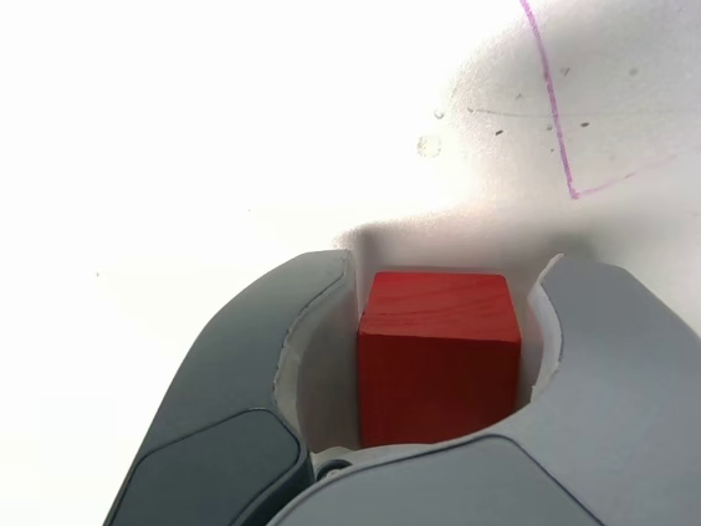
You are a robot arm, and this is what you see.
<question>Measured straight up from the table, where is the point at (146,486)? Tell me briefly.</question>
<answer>Measured up from the table, the point at (146,486) is at 0.106 m.</answer>
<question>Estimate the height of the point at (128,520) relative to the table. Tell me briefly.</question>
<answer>Relative to the table, the height of the point at (128,520) is 0.110 m.</answer>
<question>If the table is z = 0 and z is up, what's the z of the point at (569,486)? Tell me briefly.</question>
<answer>Measured up from the table, the point at (569,486) is at 0.102 m.</answer>
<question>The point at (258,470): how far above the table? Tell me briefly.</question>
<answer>Relative to the table, the height of the point at (258,470) is 0.101 m.</answer>
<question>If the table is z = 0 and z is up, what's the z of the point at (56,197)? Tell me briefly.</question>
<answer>The point at (56,197) is 0.000 m above the table.</answer>
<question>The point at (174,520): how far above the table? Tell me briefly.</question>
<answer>Measured up from the table, the point at (174,520) is at 0.110 m.</answer>
